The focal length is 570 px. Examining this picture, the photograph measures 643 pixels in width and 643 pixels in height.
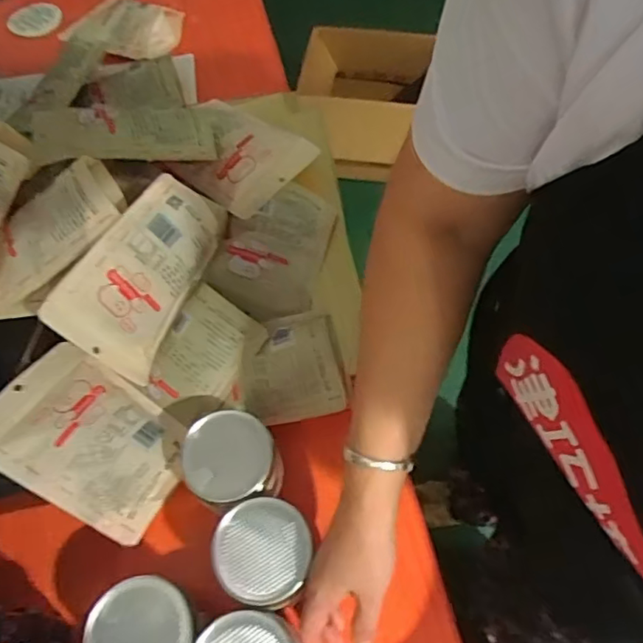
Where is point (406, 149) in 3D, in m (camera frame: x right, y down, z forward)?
(0.054, -0.110, 0.366)

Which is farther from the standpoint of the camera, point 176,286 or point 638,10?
point 176,286

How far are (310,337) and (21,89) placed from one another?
0.620 meters

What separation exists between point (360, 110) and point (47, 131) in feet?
3.191

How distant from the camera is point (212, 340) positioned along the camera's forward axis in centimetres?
57.5

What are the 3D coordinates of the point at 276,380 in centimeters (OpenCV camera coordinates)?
(-4.5, 5.8, 56.9)

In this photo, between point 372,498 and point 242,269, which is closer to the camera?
point 372,498

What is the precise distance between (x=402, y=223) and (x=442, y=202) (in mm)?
27

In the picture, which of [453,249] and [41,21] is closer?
[453,249]

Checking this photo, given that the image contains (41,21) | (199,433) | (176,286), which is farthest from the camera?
(41,21)

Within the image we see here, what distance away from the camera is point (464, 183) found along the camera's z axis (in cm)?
32.2

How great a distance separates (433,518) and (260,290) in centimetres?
80.4

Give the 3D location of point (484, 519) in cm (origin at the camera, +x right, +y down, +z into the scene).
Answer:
(33.7, 40.8, 118.3)

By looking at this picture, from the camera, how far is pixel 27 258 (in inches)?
21.82

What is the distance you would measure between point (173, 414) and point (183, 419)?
1.2 cm

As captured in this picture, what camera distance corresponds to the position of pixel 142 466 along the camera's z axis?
1.713ft

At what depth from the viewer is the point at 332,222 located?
72.1 cm

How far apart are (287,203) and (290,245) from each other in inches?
2.09

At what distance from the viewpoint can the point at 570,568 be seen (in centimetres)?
74.5

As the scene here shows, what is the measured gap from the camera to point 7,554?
1.800 ft

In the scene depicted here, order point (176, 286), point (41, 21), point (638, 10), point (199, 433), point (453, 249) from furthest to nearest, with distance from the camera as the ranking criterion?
1. point (41, 21)
2. point (176, 286)
3. point (199, 433)
4. point (453, 249)
5. point (638, 10)

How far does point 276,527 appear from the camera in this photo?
1.543ft

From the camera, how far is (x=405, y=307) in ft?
1.278
